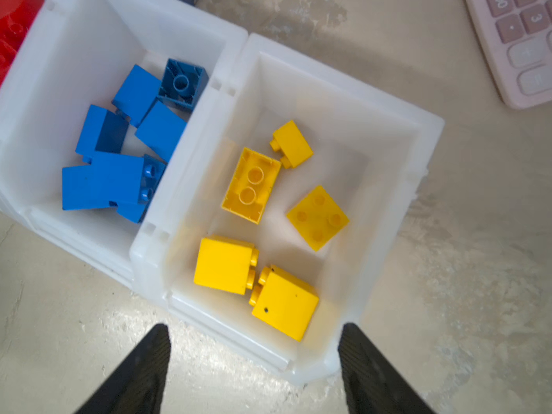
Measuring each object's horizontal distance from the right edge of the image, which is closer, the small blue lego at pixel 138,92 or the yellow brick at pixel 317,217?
the yellow brick
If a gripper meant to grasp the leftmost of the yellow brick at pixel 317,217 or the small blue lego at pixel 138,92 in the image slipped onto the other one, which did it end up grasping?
the yellow brick
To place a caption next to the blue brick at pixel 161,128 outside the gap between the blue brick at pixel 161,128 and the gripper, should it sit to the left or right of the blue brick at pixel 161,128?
left
